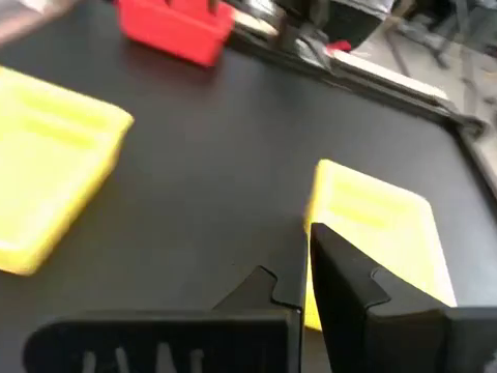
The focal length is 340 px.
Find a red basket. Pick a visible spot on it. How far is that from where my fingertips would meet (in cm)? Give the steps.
Where the fingertips would meet: at (315, 244), depth: about 10.9 cm
Red basket: at (177, 27), depth: about 47.7 cm
Ahead = object depth - fingertip depth = 47.7 - 10.9 = 36.8 cm
Right of the fingertips: about -15.9 cm
Down from the fingertips: about -24.3 cm
Straight-line distance = sqrt(ahead^2 + right^2 + down^2) = sqrt(36.8^2 + (-15.9)^2 + (-24.3)^2) = 46.9 cm
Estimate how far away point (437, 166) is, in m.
0.54
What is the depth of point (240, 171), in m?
0.38
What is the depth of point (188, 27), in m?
0.47
